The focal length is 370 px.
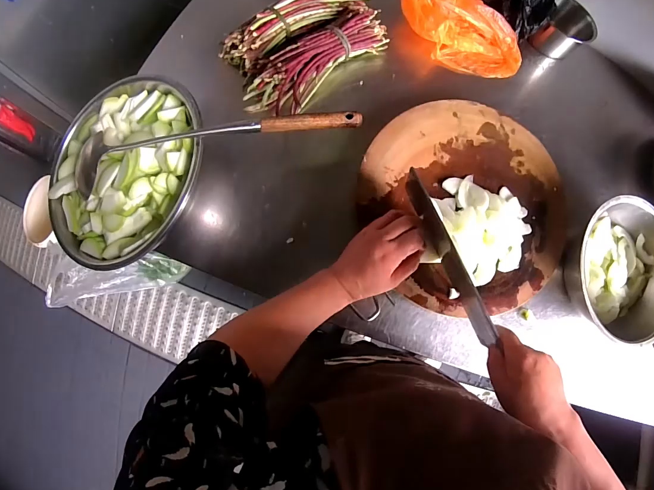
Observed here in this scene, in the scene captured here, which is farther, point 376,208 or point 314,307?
point 376,208

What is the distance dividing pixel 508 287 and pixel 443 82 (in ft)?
1.235

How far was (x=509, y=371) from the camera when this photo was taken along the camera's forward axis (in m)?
0.316

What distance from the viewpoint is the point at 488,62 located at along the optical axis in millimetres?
561

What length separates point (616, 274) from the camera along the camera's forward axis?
18.24 inches

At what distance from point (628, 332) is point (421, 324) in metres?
0.415

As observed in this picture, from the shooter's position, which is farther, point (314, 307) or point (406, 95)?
point (406, 95)

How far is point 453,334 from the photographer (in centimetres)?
51.1

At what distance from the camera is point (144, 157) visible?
0.447 metres

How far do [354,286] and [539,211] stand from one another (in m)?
0.312

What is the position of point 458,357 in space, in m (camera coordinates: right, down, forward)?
(0.196, 0.169, 0.508)

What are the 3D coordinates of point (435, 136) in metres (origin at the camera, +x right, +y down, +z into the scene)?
(0.151, -0.163, 0.506)

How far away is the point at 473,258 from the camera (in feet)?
1.514

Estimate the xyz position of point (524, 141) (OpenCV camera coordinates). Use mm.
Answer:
(302, -176, 504)

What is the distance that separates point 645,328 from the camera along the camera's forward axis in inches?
17.91

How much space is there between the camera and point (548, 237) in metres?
0.486

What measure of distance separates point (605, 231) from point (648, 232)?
95 mm

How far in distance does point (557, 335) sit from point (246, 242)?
1.721 feet

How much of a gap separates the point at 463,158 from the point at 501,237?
13.0 centimetres

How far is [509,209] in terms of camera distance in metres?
0.478

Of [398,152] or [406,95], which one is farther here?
[406,95]
